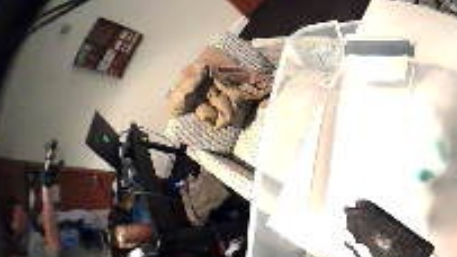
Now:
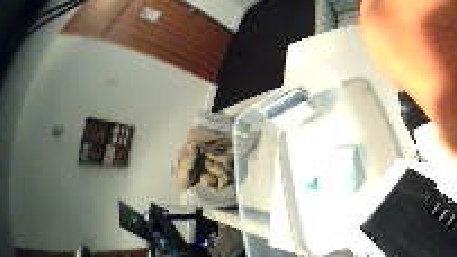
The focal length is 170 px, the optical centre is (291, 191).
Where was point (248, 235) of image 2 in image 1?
[256, 218]
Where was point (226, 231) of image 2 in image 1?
[207, 178]
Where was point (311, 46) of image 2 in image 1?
[400, 9]
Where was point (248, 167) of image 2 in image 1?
[286, 109]
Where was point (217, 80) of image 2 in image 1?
[252, 13]
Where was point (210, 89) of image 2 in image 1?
[241, 19]
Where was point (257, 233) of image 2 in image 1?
[269, 215]
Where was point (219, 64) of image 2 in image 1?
out of view
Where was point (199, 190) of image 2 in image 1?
[191, 122]
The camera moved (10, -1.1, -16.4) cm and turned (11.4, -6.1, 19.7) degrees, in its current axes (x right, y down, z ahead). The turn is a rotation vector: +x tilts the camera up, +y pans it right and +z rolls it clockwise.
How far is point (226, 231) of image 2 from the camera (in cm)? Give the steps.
Same point in image 1: (207, 178)
Lens distortion: too large to triangulate
Depth: about 133.9 cm
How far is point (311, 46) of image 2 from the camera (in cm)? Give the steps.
Same point in image 1: (400, 9)
Lens distortion: too large to triangulate
Depth: about 53.1 cm
